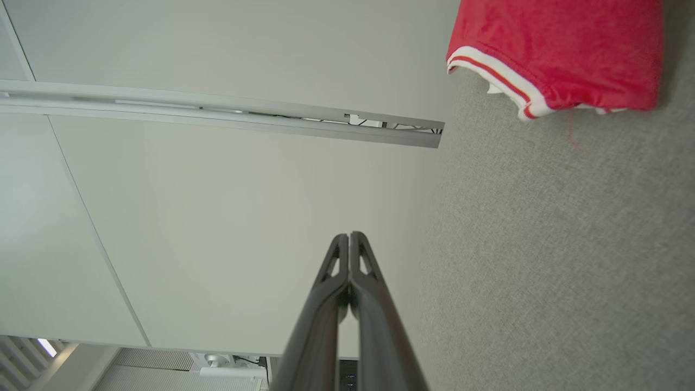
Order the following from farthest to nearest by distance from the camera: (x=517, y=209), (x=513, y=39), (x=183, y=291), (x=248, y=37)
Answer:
(x=183, y=291), (x=248, y=37), (x=517, y=209), (x=513, y=39)

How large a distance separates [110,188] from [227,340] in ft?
2.109

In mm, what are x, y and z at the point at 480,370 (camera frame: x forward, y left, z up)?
(220, -113, -148)

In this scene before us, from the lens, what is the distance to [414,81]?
22.83 inches

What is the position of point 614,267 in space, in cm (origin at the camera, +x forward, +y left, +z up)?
(12.4, -13.0, -3.5)

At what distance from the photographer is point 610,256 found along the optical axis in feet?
0.415

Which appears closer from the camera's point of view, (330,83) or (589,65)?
(589,65)

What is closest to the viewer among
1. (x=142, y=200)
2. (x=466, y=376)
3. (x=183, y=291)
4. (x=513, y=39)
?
(x=513, y=39)

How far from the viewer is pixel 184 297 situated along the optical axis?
2.774ft

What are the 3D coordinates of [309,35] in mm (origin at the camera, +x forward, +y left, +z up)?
(534, 74, 322)

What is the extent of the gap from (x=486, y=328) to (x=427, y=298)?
0.482 ft

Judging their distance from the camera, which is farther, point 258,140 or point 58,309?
point 58,309

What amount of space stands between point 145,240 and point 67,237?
22.1cm

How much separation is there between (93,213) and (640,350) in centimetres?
99.3

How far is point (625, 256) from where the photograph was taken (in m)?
0.119

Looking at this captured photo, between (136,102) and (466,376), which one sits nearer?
(466,376)

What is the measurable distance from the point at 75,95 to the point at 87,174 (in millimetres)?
191

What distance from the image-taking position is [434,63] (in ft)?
1.849

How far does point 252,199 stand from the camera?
26.92 inches

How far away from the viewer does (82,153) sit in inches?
24.09

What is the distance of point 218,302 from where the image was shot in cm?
85.8

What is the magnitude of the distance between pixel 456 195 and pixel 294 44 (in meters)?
0.455

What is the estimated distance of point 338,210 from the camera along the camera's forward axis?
2.317ft
